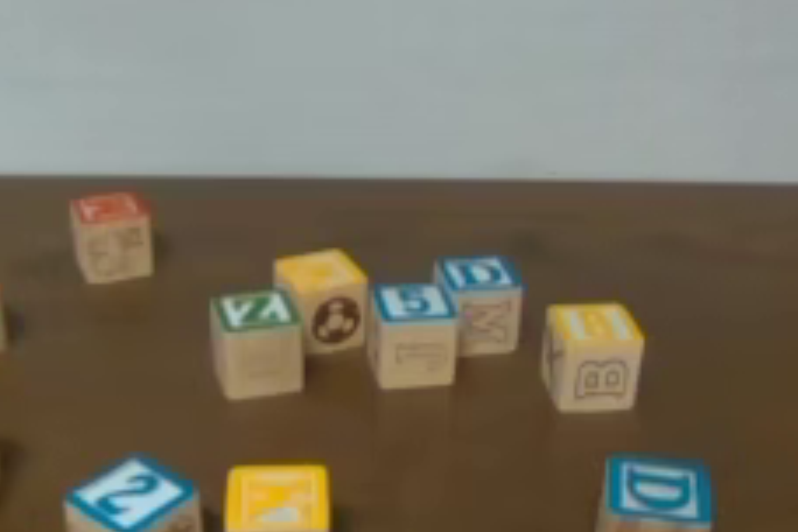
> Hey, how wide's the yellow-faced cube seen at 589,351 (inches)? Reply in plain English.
Measured across, the yellow-faced cube seen at 589,351 comes to 1.4 inches.
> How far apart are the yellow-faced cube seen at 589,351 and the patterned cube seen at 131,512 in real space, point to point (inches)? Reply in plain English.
The vector from the yellow-faced cube seen at 589,351 to the patterned cube seen at 131,512 has a length of 7.3 inches.
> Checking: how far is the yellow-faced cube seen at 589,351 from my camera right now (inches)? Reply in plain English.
The range from the camera to the yellow-faced cube seen at 589,351 is 16.7 inches.
